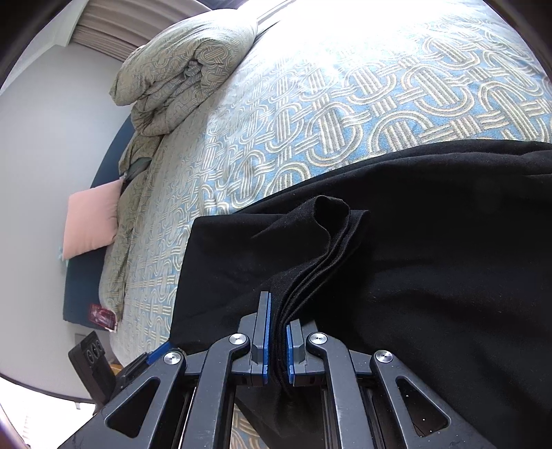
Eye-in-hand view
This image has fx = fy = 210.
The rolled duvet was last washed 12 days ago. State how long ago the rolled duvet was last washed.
12 days ago
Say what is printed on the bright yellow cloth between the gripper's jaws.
The cloth there is plain black, not yellow.
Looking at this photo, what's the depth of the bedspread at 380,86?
18.0 cm
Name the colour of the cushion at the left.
Pink
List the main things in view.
Patterned bed, black cloth, rolled duvet, pink cushion, gripper, wall
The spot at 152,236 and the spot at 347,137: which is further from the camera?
the spot at 152,236
